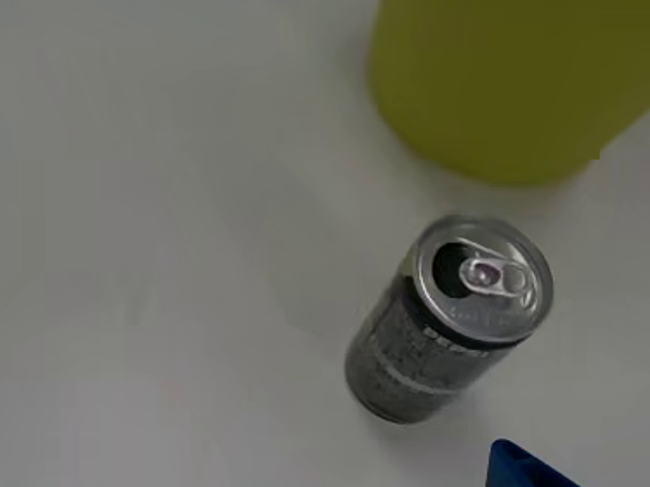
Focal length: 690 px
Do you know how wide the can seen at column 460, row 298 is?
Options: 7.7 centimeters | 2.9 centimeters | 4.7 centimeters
4.7 centimeters
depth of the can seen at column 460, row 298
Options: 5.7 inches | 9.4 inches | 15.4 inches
9.4 inches
